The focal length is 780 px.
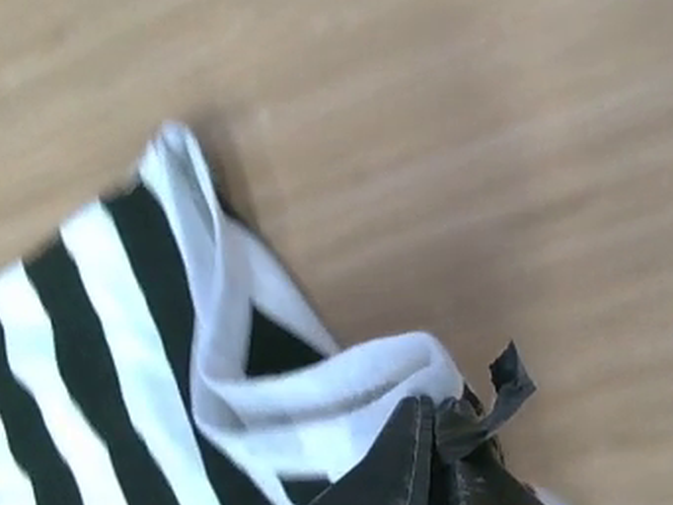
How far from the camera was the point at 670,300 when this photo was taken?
199mm

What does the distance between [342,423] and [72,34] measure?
15.5cm

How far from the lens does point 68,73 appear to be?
0.27 metres

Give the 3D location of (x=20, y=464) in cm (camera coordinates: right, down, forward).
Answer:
(-11.0, 7.5, 28.4)

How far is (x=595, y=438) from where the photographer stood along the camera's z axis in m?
0.21

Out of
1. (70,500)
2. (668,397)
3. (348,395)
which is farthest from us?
(70,500)

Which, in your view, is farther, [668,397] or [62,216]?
[62,216]

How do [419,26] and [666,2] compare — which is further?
[419,26]

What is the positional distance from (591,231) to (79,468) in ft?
0.62

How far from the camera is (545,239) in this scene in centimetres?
21.3

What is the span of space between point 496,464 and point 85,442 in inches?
7.89

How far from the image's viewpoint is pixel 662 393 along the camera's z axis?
20.0cm

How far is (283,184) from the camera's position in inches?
9.60

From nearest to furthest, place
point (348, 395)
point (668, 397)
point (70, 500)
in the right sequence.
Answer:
1. point (668, 397)
2. point (348, 395)
3. point (70, 500)

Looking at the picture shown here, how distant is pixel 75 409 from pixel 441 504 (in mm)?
207

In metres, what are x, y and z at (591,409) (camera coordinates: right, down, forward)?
(0.072, 0.044, 0.208)

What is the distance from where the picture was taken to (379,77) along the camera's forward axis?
23.1 cm

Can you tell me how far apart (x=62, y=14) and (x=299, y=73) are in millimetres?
87

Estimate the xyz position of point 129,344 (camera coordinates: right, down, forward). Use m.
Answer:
(-0.067, 0.031, 0.263)

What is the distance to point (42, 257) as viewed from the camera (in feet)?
0.91

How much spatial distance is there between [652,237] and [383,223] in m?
0.08

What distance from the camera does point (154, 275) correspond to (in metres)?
0.26

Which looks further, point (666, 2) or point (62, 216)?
point (62, 216)
